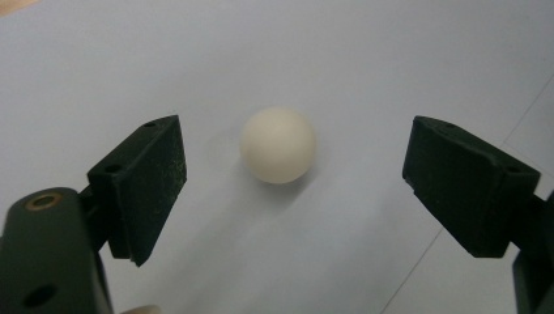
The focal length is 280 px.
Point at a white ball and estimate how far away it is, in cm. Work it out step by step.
Location: (278, 145)
Endpoints: (278, 106), (278, 183)
Size in pixels = 183 − 106 = 77 px
Actual size ≈ 3.8 cm
Distance from the camera = focal length × actual size ÷ size in pixels = 280 × 3.8 ÷ 77 = 13.8 cm
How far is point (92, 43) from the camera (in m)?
0.192
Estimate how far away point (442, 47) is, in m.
0.221
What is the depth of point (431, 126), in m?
0.090
